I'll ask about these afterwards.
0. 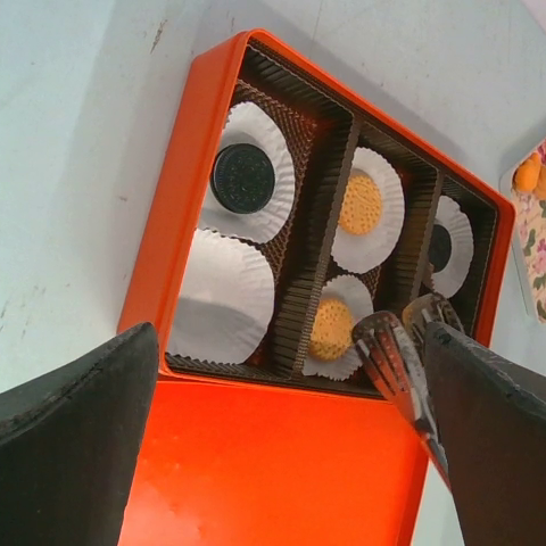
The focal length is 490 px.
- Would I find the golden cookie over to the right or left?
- right
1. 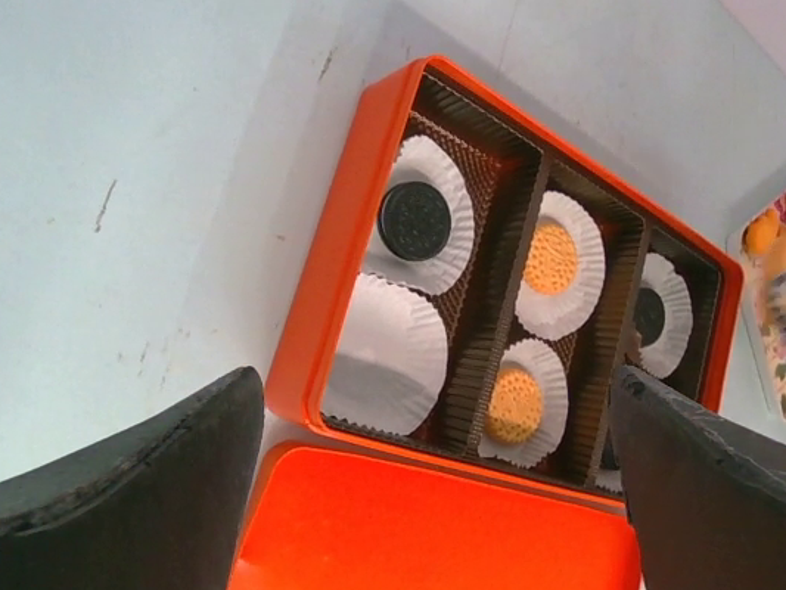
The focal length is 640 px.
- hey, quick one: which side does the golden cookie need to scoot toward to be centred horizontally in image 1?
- left
